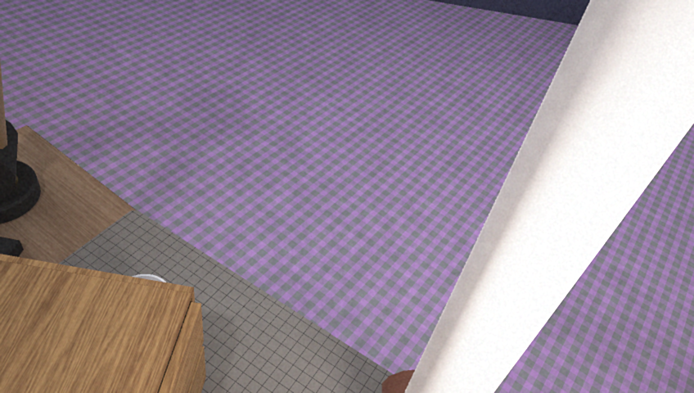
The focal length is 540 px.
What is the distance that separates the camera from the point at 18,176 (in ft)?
2.970

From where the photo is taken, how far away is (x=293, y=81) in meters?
2.396

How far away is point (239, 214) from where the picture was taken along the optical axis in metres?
1.813

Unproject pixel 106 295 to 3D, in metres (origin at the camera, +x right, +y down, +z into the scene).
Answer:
(-0.262, 0.108, 0.589)

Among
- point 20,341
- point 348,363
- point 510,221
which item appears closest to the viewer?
point 510,221

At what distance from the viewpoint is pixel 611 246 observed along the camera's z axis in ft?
6.511

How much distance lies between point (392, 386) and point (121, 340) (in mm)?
309

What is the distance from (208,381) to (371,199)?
1268 millimetres

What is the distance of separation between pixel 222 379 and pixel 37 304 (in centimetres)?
27.8

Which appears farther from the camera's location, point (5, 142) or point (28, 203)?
point (28, 203)

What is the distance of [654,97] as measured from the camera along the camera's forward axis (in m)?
0.256

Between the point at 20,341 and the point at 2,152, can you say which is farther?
the point at 2,152

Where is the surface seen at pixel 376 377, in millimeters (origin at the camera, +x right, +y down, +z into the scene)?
(43, 266, 791)

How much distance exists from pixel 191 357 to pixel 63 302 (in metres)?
0.149

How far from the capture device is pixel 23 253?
84.5 cm

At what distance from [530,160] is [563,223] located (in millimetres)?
43

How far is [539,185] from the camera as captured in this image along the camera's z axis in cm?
32.0

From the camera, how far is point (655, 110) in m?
0.261

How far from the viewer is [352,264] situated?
1.741 m

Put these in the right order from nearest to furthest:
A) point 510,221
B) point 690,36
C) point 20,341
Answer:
point 690,36
point 510,221
point 20,341

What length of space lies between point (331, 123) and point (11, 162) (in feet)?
4.887

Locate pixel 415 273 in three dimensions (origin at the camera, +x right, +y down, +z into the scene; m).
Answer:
(0.222, 0.249, 1.756)

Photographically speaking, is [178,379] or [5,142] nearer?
[178,379]
